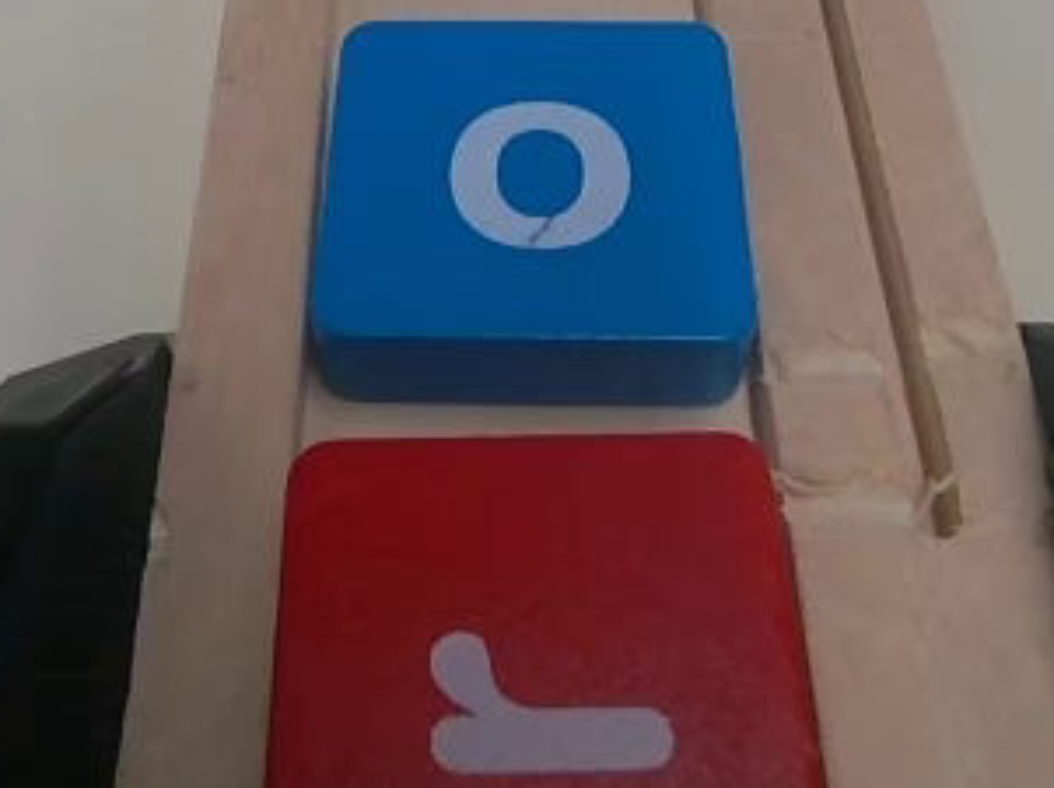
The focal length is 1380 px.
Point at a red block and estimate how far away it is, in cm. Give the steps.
Position in the image: (541, 761)
Edge pixels: (275, 710), (810, 703)
Size in pixels = sqrt((810 - 275)^2 + (710 - 703)^2) = 535 px
Physical size ≈ 3.0 cm
Depth = focal length * physical size / size in pixels = 1380 * 3.0 / 535 = 7.7 cm
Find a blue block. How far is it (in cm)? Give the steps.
Position in the image: (534, 211)
Edge pixels: (323, 213), (744, 213)
Size in pixels = 744 - 323 = 421 px
Physical size ≈ 3.0 cm
Depth = focal length * physical size / size in pixels = 1380 * 3.0 / 421 = 9.8 cm
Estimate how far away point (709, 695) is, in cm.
7.8
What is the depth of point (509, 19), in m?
0.119
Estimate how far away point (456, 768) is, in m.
0.075
